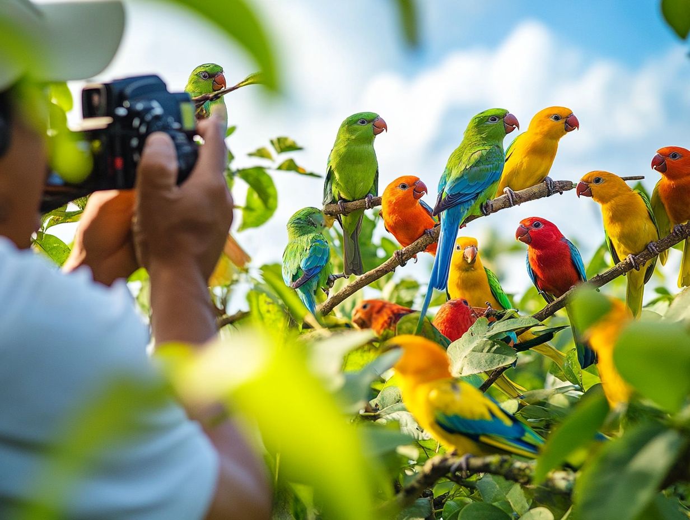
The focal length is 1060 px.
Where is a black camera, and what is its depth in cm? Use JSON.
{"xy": [126, 134], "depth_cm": 85.2}
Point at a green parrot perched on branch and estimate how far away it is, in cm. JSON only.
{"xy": [354, 178], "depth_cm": 168.0}
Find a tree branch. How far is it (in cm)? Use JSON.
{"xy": [424, 238], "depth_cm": 132.0}
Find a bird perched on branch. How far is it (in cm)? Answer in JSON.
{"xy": [469, 185], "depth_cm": 152.4}
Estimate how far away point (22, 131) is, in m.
0.760
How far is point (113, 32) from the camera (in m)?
0.683
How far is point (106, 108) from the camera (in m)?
0.857
